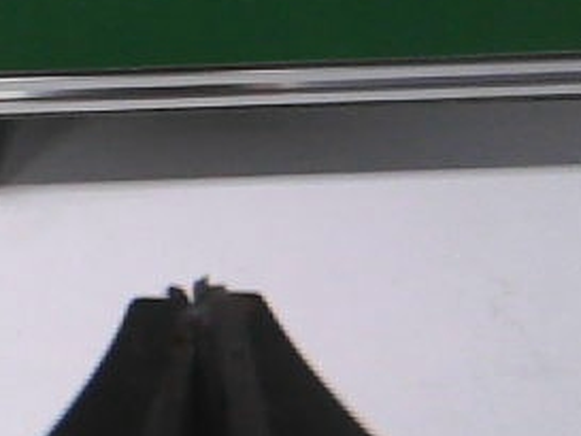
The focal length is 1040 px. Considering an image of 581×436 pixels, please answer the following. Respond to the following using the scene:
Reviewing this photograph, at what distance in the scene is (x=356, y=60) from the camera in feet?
1.11

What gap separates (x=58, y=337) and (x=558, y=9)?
201mm

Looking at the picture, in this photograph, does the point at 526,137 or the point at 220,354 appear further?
the point at 526,137

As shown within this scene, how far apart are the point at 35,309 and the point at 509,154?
0.19 meters

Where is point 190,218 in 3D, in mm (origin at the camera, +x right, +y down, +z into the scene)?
(-37, 0, 384)

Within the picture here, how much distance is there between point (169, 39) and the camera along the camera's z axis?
1.099ft

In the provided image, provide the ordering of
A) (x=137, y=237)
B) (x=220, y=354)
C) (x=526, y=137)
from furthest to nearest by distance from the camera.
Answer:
(x=526, y=137) → (x=137, y=237) → (x=220, y=354)

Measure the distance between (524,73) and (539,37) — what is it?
0.01m

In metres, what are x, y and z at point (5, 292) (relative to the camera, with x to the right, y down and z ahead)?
(-0.100, 0.026, 0.362)

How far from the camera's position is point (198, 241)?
380 millimetres

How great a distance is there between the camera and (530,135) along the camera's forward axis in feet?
1.36

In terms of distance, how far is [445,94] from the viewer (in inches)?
13.92

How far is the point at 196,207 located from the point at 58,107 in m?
0.07

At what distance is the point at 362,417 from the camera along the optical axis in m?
0.36

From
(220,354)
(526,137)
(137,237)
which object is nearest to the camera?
(220,354)

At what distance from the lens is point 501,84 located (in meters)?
0.35

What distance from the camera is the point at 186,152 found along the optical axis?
15.63 inches

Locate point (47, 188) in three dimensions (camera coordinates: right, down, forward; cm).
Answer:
(-9.0, -1.1, 38.3)

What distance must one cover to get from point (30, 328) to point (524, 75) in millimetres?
186

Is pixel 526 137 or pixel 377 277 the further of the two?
pixel 526 137

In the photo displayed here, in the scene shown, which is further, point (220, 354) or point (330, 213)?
point (330, 213)

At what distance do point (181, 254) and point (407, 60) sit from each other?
10.7 cm

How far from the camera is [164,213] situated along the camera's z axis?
0.38m
